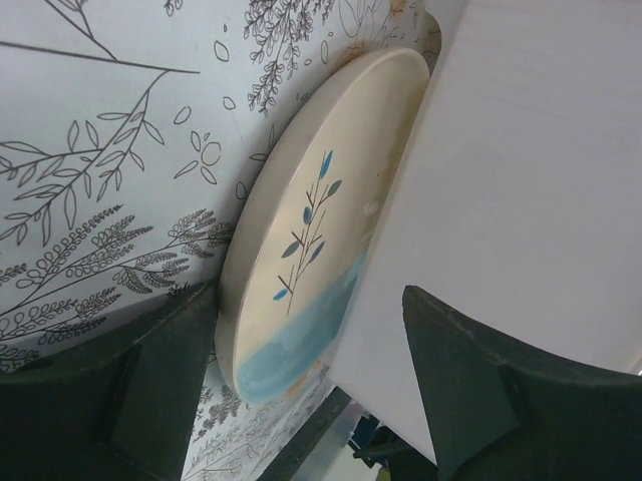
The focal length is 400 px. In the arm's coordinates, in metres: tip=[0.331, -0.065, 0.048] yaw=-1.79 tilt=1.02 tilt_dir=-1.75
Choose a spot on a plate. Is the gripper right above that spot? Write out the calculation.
Plate: pixel (308, 219)
Where the gripper would land: (258, 265)
Error right in the picture ~ 0.036 m
Error up in the picture ~ -0.004 m
Picture right, in the arm's axes = (cos(yaw), sin(yaw)) = (cos(-1.79), sin(-1.79)) = (-0.217, -0.976)
Picture up, in the arm's axes = (-sin(yaw), cos(yaw)) = (0.976, -0.217)
Move = error right * picture right + error up * picture up = 0.036 * (-0.217, -0.976) + (-0.004) * (0.976, -0.217) = (-0.012, -0.034) m
Goal = tip + move = (0.331, -0.065) + (-0.012, -0.034) = (0.319, -0.099) m
Distance to move = sqrt((-0.012)**2 + (-0.034)**2) = 0.036 m
Lined up (within 0.02 m)? 0.036 >= 0.02, so no
